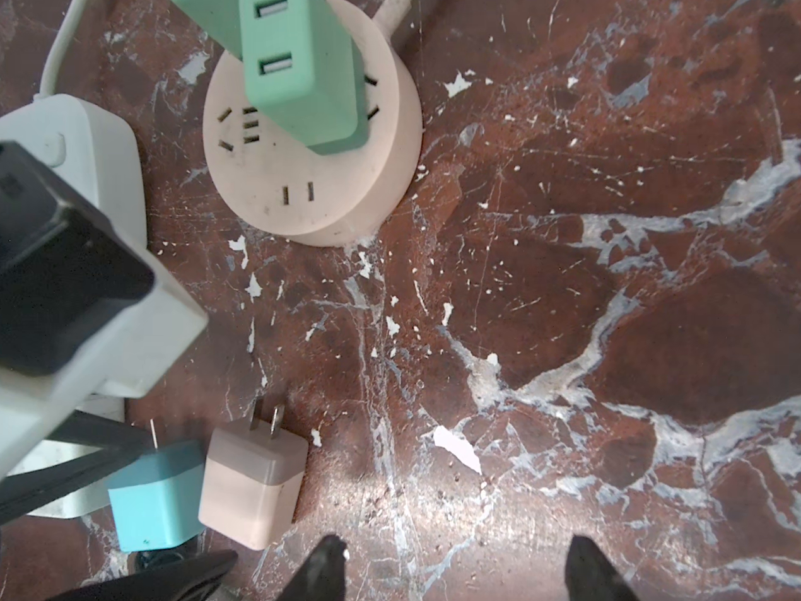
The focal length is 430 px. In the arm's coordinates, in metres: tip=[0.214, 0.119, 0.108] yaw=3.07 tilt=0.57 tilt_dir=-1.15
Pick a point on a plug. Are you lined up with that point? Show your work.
Plug: at (304, 74)
Going straight down, the gripper lands at: (511, 438)
Offset right in the image ≈ -0.055 m
Offset up in the image ≈ 0.123 m
Image right, in the arm's axes = (cos(yaw), sin(yaw)) = (cos(3.07), sin(3.07)) = (-0.997, 0.072)
Image up, in the arm's axes = (-sin(yaw), cos(yaw)) = (-0.072, -0.997)
Move = offset right × image right + offset up × image up = -0.055 × (-0.997, 0.072) + 0.123 × (-0.072, -0.997) = (0.046, -0.127) m
New position = tip + move = (0.214, 0.119) + (0.046, -0.127) = (0.260, -0.008) m
Distance to move = √(0.046² + (-0.127)²) = 0.135 m
Lined up (within 0.02 m)? 0.135 ≥ 0.02, so no
